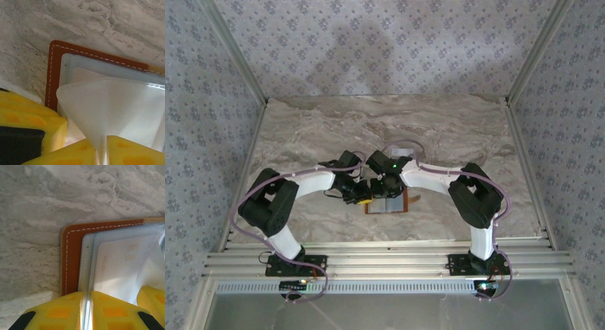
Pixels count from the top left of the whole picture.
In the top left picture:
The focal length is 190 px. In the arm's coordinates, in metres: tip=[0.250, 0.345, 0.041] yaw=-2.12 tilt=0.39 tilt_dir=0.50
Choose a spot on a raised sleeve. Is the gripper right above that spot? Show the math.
Raised sleeve: pixel (114, 102)
Spot straight below the gripper: (110, 130)
Gap right in the picture ~ 0.001 m
Gap up in the picture ~ 0.016 m
Picture right, in the arm's axes = (cos(yaw), sin(yaw)) = (cos(-2.12), sin(-2.12)) = (-0.522, -0.853)
Picture up, in the arm's axes = (-sin(yaw), cos(yaw)) = (0.853, -0.522)
Move = gap right * picture right + gap up * picture up = 0.001 * (-0.522, -0.853) + 0.016 * (0.853, -0.522) = (0.013, -0.009) m
Target = tip + move = (0.250, 0.345) + (0.013, -0.009) = (0.263, 0.336) m
Distance to move = sqrt(0.013**2 + (-0.009)**2) = 0.016 m
Lined up (within 0.02 m)? 0.016 < 0.02, so yes
